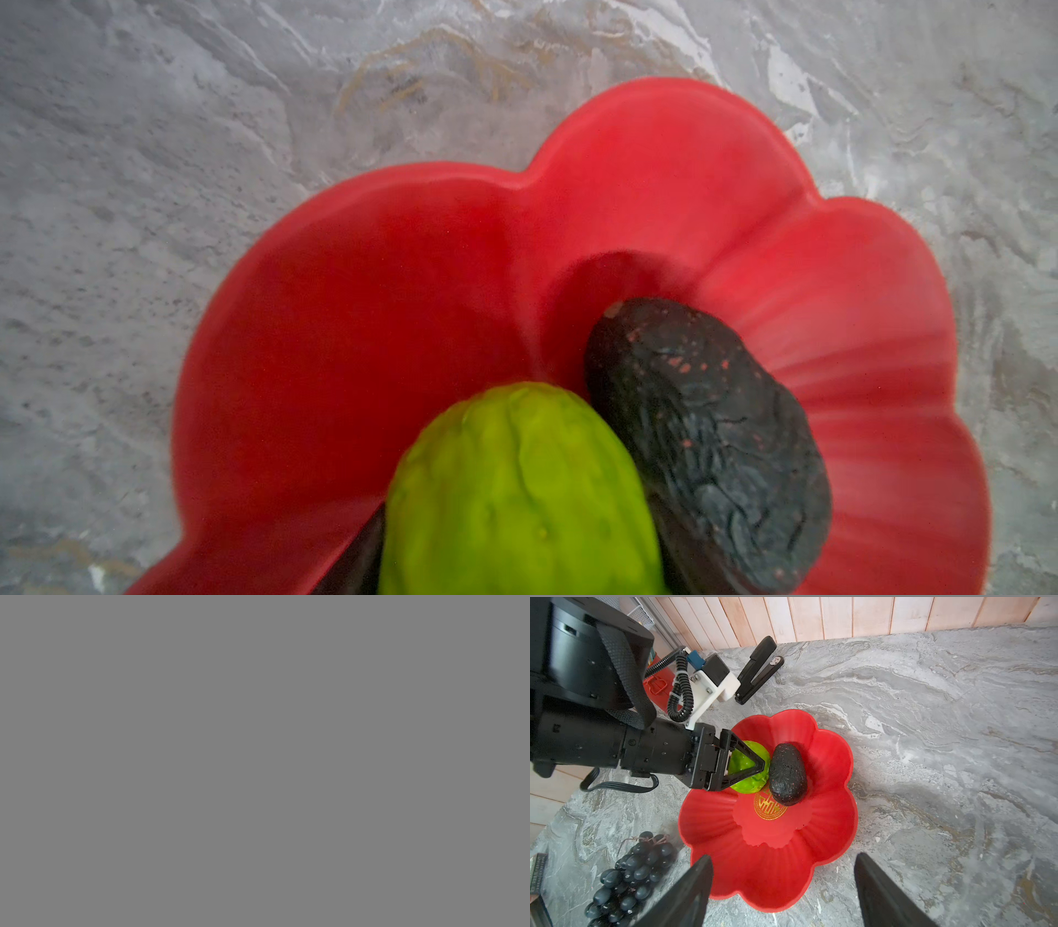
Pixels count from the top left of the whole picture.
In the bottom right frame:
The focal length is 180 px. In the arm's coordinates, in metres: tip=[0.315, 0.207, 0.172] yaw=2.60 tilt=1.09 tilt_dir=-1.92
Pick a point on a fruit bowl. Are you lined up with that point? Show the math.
Fruit bowl: pixel (773, 868)
Going straight down, the gripper lands at: (826, 877)
Offset right in the image ≈ -0.061 m
Offset up in the image ≈ 0.009 m
Image right, in the arm's axes = (cos(yaw), sin(yaw)) = (cos(2.60), sin(2.60)) = (-0.857, 0.516)
Image up, in the arm's axes = (-sin(yaw), cos(yaw)) = (-0.516, -0.857)
Move = offset right × image right + offset up × image up = -0.061 × (-0.857, 0.516) + 0.009 × (-0.516, -0.857) = (0.048, -0.039) m
Target = tip + move = (0.315, 0.207) + (0.048, -0.039) = (0.363, 0.168) m
Length of the move = √(0.048² + (-0.039)²) = 0.062 m
Lined up (within 0.02 m)? 0.062 ≥ 0.02, so no
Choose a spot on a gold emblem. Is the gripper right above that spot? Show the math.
Gold emblem: pixel (770, 809)
Going straight down, the gripper lands at: (826, 877)
Offset right in the image ≈ -0.073 m
Offset up in the image ≈ 0.084 m
Image right, in the arm's axes = (cos(yaw), sin(yaw)) = (cos(2.60), sin(2.60)) = (-0.857, 0.516)
Image up, in the arm's axes = (-sin(yaw), cos(yaw)) = (-0.516, -0.857)
Move = offset right × image right + offset up × image up = -0.073 × (-0.857, 0.516) + 0.084 × (-0.516, -0.857) = (0.019, -0.110) m
Target = tip + move = (0.315, 0.207) + (0.019, -0.110) = (0.334, 0.097) m
Length of the move = √(0.019² + (-0.110)²) = 0.112 m
Lined up (within 0.02 m)? 0.112 ≥ 0.02, so no
